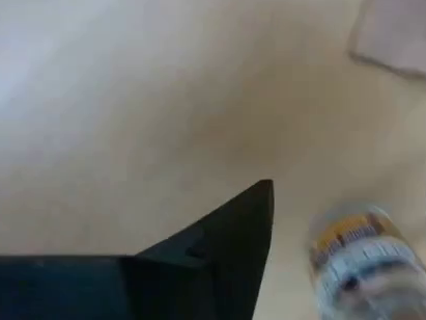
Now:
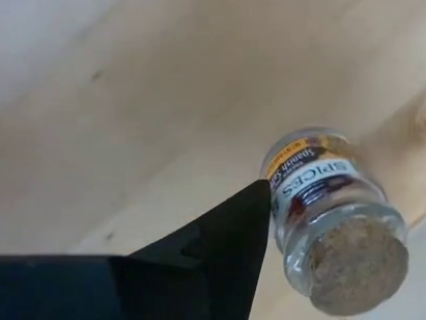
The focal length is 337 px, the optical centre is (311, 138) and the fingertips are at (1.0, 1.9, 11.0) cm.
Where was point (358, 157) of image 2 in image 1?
[406, 240]
